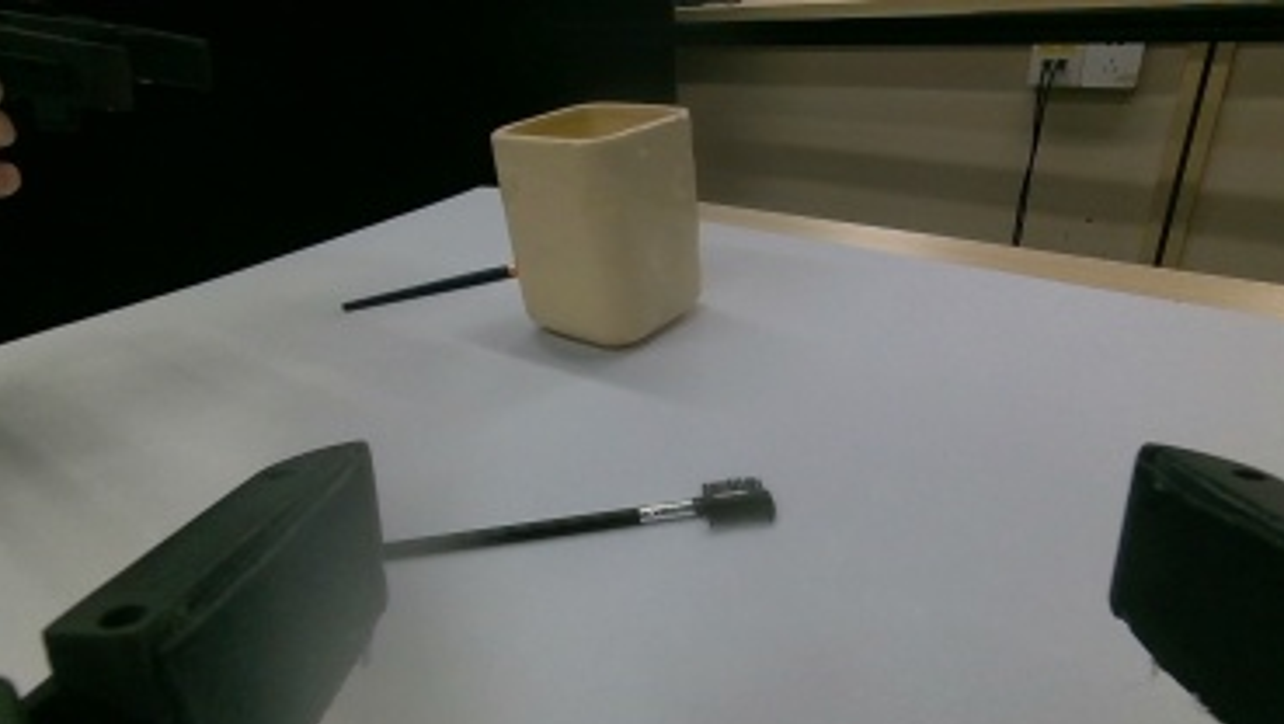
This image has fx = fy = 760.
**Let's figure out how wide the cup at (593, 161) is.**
Approximately 3.8 inches.

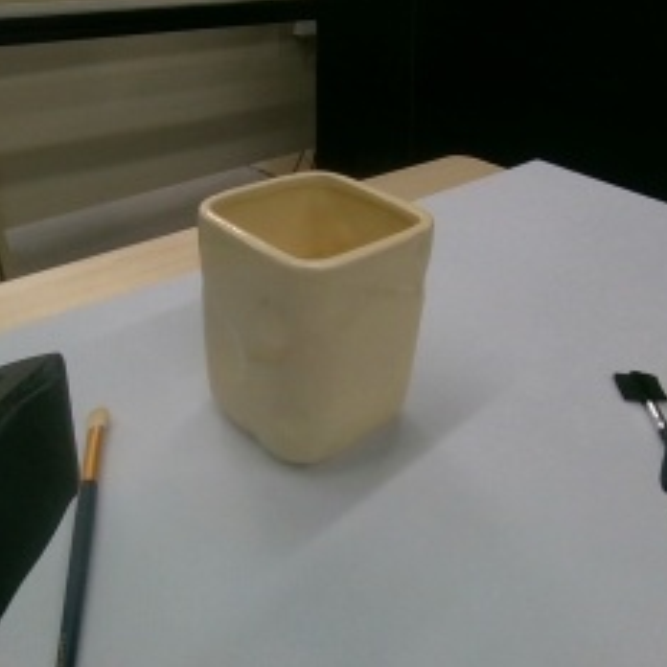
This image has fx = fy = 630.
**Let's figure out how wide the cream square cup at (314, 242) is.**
Approximately 3.8 inches.

